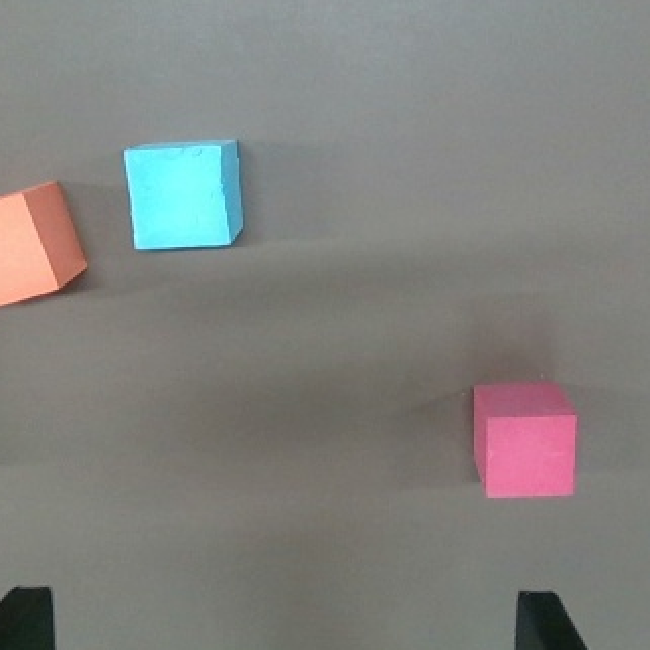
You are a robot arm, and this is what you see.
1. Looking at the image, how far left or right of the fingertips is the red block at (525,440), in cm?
I need to move sideways to line up with the red block at (525,440), and the move is 13.3 centimetres right.
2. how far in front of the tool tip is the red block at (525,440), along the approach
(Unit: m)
The remaining forward travel before the fingers are even with the red block at (525,440) is 0.349 metres.
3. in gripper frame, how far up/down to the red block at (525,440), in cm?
In the gripper's own frame, the vertical correction needed to align with the red block at (525,440) is 5.3 centimetres down.
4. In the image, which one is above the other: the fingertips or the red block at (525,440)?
The red block at (525,440) appears above the fingertips in the image.
